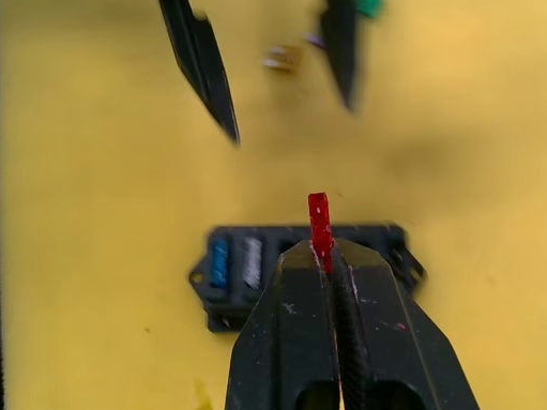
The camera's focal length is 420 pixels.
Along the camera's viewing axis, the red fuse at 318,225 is 9.6 cm out.
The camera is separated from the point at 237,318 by 19.1 cm.
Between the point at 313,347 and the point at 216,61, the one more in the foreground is the point at 313,347.
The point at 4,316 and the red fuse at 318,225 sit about 18.4 cm from each other.
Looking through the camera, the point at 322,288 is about 7.1 cm away.
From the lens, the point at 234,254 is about 18.8 cm away.
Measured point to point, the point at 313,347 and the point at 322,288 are 1.3 cm apart.
